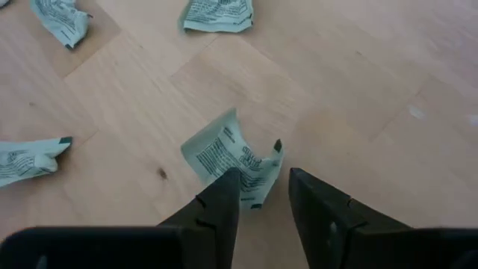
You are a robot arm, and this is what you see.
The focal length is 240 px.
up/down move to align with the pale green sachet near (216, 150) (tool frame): up: 0.4 in
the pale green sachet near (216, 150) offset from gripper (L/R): left: 0.8 in
